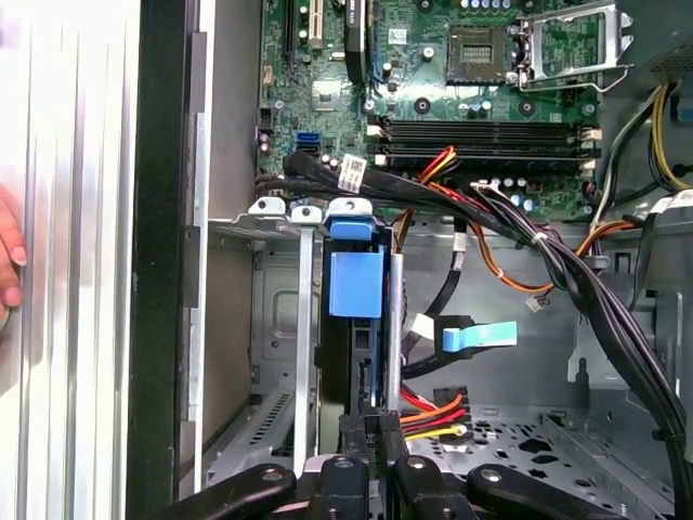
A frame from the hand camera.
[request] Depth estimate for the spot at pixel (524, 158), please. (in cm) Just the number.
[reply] 28.2
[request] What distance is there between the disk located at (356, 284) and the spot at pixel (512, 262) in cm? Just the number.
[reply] 19.1
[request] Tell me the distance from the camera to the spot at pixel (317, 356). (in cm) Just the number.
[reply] 18.0
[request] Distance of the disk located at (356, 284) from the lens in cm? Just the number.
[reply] 17.4
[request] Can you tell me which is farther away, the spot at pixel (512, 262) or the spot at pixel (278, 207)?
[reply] spot at pixel (512, 262)
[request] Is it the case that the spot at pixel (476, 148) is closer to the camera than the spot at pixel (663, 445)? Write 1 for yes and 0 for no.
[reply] 0
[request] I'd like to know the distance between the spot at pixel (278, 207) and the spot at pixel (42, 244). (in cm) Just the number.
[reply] 27.8
